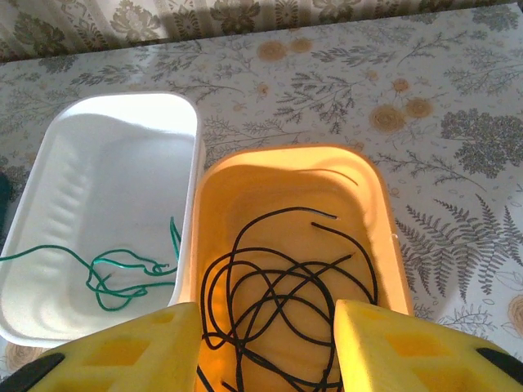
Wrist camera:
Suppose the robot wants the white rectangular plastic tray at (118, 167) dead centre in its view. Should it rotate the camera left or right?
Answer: left
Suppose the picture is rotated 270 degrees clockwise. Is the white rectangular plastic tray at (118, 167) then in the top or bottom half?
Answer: bottom
